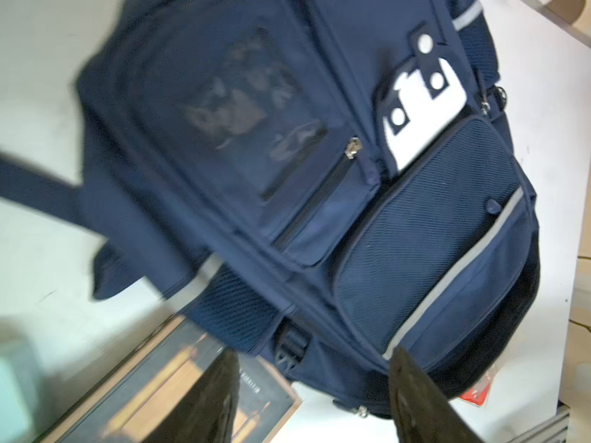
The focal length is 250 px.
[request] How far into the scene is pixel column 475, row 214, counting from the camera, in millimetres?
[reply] Roughly 245 millimetres.
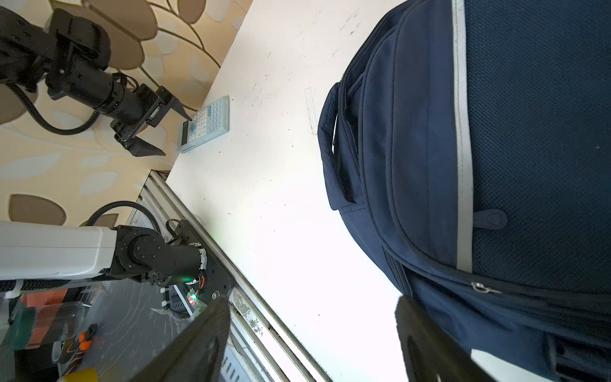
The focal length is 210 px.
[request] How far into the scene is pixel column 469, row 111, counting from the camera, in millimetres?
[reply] Roughly 171 millimetres.
